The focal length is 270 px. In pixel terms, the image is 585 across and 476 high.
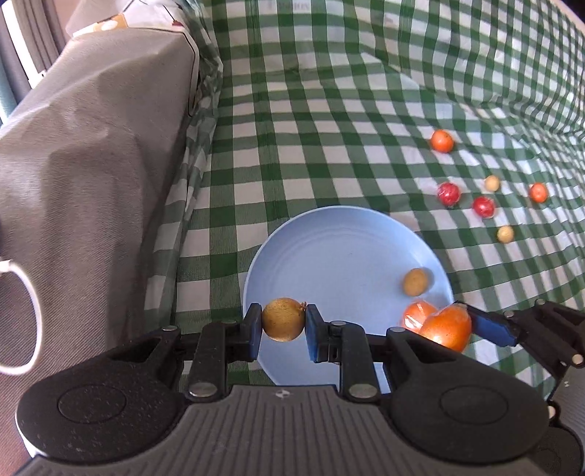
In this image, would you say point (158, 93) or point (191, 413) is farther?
point (158, 93)

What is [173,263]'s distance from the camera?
0.230 meters

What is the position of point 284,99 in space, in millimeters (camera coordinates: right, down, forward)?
(0, -228, 391)

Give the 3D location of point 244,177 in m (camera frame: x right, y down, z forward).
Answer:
(-0.047, -0.076, 0.309)

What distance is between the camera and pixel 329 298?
9.30 inches

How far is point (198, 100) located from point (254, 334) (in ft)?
1.181

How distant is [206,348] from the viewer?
7.8cm

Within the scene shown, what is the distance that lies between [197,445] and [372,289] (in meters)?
0.224

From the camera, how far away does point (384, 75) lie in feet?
1.280

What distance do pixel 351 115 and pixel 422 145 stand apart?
0.120 m

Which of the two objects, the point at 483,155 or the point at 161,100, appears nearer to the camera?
the point at 161,100

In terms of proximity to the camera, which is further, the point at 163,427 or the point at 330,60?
the point at 330,60

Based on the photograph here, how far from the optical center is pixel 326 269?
0.248 metres

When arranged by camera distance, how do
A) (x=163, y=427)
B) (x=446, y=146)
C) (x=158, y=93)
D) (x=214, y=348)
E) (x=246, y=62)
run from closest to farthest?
(x=163, y=427)
(x=214, y=348)
(x=158, y=93)
(x=446, y=146)
(x=246, y=62)

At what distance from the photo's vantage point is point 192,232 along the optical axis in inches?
10.55

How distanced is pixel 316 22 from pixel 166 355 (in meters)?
0.519

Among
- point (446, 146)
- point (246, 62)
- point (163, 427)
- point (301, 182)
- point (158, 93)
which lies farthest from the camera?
point (246, 62)

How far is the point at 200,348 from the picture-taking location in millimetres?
78

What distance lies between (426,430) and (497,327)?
12.4 centimetres

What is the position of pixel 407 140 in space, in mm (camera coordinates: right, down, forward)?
(187, -156, 364)

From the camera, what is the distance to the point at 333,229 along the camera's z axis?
0.263 m

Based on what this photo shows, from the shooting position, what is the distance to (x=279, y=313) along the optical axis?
130 mm

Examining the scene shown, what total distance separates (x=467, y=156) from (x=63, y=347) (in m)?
0.529
